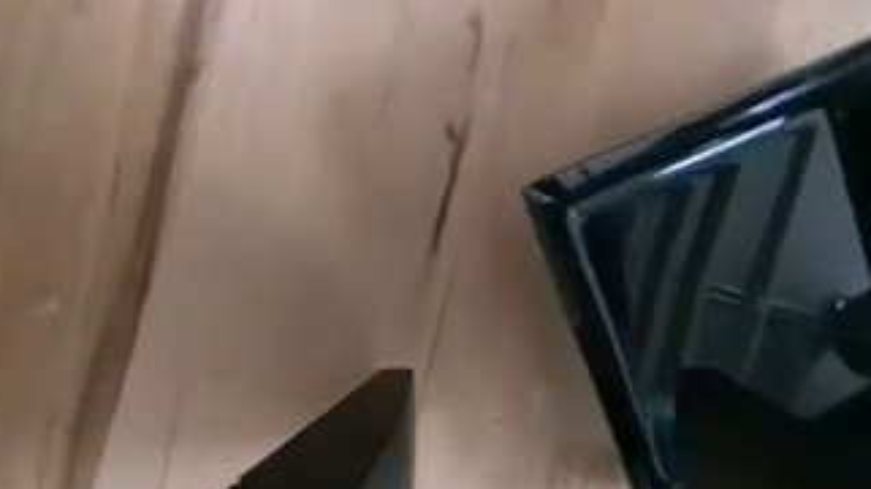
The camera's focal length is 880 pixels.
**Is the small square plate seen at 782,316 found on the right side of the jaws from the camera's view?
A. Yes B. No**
A

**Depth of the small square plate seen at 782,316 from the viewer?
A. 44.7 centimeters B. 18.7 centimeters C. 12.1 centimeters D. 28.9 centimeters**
C

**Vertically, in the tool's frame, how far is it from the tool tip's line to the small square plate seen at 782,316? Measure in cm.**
0.5 centimeters up.

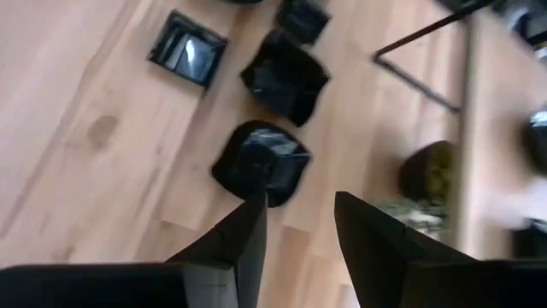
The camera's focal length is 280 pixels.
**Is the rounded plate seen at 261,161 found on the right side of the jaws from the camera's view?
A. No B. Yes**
A

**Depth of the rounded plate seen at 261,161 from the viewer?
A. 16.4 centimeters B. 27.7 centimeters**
B

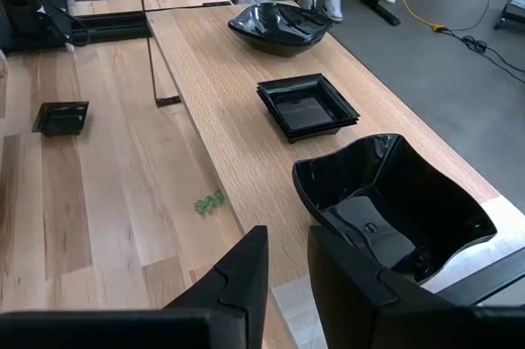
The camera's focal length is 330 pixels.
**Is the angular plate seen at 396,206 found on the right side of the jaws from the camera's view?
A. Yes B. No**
A

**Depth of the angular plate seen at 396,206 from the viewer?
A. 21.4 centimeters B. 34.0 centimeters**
A

